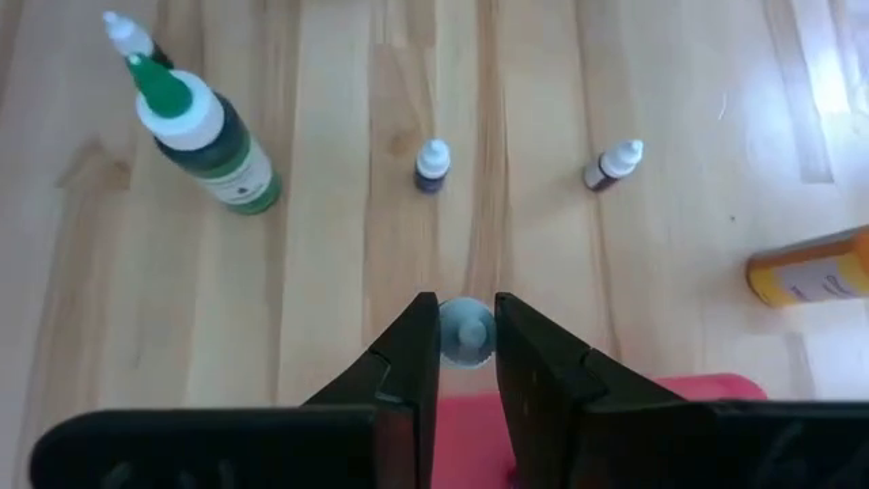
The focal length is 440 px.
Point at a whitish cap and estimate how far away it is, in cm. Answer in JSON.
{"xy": [467, 332], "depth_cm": 10.7}
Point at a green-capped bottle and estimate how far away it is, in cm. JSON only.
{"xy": [202, 132], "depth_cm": 17.2}
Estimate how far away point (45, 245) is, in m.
0.24
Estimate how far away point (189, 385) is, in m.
0.23
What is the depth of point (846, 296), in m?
0.22
